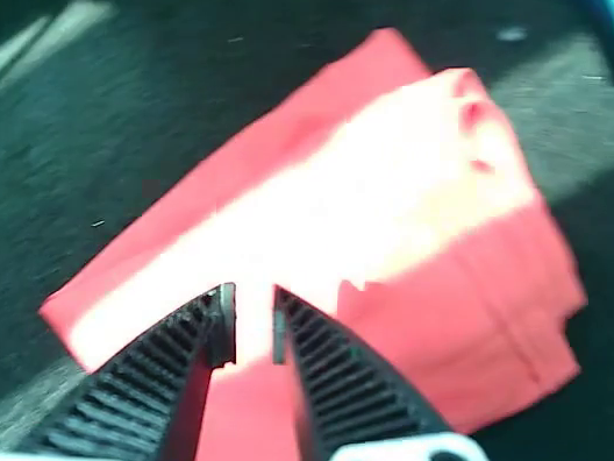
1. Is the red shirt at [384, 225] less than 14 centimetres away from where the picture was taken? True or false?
false
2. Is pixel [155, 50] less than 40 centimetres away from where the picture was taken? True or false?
true
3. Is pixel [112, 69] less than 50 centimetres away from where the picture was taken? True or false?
true
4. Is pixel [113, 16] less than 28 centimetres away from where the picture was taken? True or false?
true
